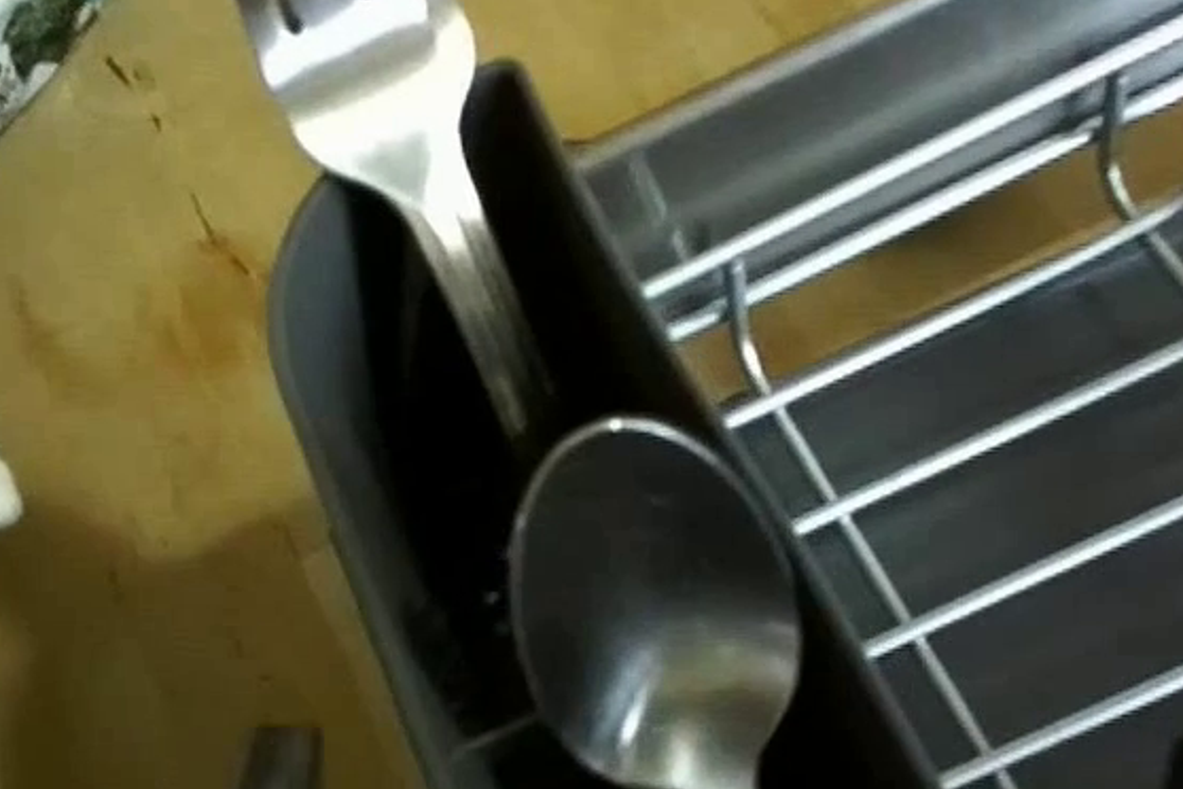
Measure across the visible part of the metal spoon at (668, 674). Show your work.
Actual span ≈ 3.5 cm
Endpoints: (524, 674), (800, 674)
Apparent span = 800 - 524 = 276 px
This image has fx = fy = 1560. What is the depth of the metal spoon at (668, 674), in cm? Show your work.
Depth = focal length × actual span / apparent span = 1560 × 3.5 / 276 = 19.8 cm
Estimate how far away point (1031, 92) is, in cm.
30.7
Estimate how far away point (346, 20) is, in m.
0.23
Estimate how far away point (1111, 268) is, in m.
0.33
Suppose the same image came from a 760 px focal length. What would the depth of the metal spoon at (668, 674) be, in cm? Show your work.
Depth = focal length × actual span / apparent span = 760 × 3.5 / 276 = 9.6 cm
